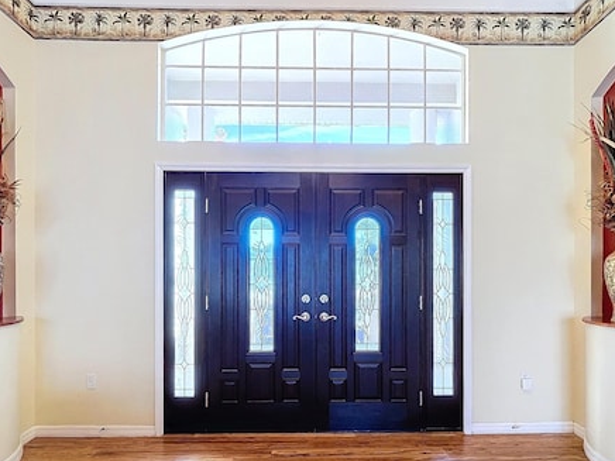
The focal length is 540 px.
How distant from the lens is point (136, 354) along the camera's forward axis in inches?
166

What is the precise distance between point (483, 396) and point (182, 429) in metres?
2.39

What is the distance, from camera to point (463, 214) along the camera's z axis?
4.28 meters

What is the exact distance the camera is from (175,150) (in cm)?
432

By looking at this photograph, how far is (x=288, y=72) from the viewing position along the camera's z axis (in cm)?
447

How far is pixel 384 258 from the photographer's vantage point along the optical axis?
4299 millimetres

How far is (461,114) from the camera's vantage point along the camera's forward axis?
14.5 ft

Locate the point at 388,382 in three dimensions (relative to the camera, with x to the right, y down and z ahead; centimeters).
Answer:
(65, 122, 424)

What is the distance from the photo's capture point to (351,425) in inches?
166

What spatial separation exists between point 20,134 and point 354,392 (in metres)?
3.22

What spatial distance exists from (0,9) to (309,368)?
342 centimetres

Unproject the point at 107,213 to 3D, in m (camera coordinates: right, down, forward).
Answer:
(-1.55, -0.12, 4.28)

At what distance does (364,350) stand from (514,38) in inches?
108

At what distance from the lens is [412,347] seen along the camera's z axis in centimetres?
425

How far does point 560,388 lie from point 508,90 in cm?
240

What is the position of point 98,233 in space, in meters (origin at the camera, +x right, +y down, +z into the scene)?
(-1.63, 0.03, 4.27)

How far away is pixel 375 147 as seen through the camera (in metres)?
4.32

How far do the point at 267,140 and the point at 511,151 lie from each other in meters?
1.94
